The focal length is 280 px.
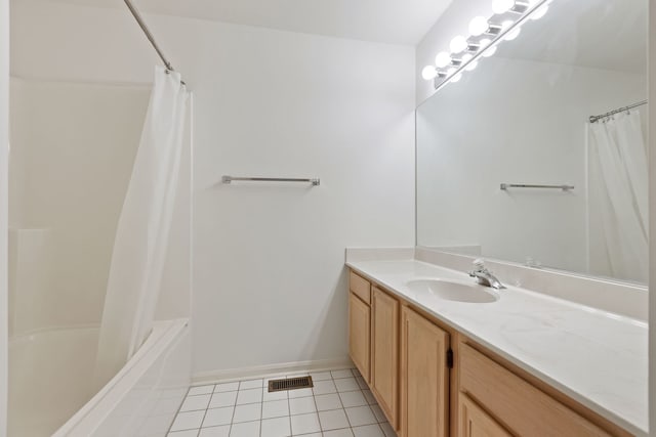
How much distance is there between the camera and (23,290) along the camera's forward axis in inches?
59.7

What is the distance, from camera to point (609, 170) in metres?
0.92

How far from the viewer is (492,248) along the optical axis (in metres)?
1.42

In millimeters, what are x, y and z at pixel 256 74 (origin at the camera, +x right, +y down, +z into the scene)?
(-471, -956, 1846)

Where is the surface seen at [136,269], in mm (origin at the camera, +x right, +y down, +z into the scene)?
(-885, 237, 1292)

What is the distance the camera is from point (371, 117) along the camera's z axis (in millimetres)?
2002

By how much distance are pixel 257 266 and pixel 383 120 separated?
1.36 m

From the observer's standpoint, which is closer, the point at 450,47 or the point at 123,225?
the point at 123,225

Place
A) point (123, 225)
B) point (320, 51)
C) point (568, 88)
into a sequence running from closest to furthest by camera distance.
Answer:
point (568, 88)
point (123, 225)
point (320, 51)

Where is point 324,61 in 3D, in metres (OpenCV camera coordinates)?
(-0.02, -1.09, 1.93)

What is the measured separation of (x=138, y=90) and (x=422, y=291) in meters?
2.00

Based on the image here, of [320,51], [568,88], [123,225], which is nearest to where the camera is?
[568,88]

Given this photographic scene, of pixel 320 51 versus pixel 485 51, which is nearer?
pixel 485 51

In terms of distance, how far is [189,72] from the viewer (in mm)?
1771

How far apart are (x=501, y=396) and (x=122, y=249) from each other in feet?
4.99

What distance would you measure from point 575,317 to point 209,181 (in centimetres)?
186

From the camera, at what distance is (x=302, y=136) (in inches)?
74.8

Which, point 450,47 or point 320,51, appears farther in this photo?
point 320,51

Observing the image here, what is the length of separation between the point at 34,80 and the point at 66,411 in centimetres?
180

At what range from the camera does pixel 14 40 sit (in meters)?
1.58

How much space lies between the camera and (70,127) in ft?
5.38

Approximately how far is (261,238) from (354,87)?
1.24m

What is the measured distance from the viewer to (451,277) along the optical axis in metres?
1.46
